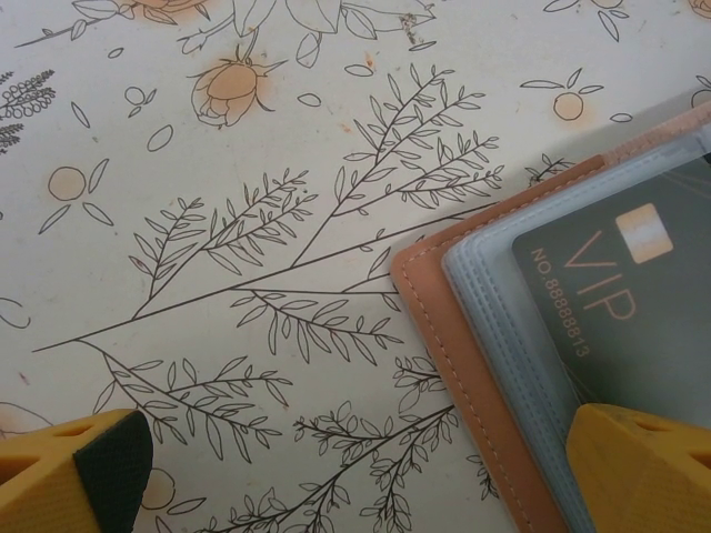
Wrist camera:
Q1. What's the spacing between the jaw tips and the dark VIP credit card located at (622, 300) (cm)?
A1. 6.3

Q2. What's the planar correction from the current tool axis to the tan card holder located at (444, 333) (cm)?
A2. right 2.0; up 1.2

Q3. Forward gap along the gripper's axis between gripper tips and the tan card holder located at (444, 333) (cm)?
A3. 1.9

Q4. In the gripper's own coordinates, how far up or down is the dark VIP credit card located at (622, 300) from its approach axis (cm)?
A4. up 2.5

